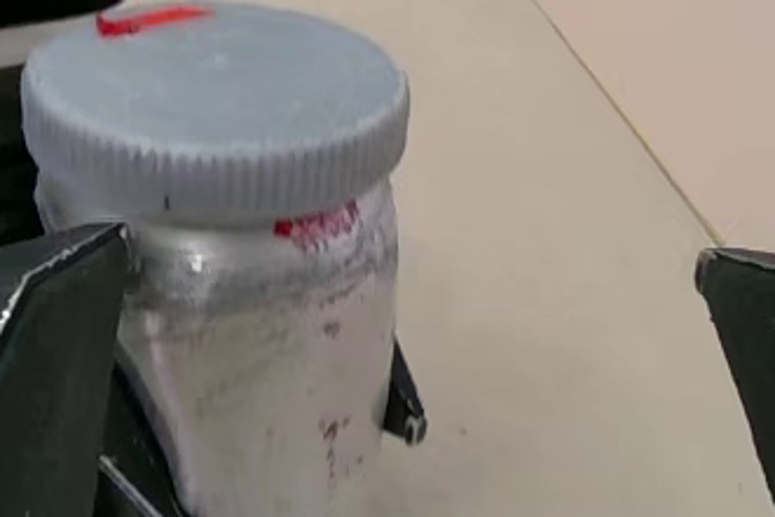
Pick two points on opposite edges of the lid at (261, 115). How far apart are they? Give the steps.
Actual size: about 5.1 cm
Edges: (24, 115), (408, 115)
Apparent size = 408 - 24 = 384 px
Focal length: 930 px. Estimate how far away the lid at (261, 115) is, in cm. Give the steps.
Depth = focal length * actual size / apparent size = 930 * 5.1 / 384 = 12.4 cm
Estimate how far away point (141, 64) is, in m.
0.132
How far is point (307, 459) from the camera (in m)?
0.136
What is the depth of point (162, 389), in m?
0.121
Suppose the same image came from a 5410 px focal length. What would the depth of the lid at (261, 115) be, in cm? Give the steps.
Depth = focal length * actual size / apparent size = 5410 * 5.1 / 384 = 71.9 cm
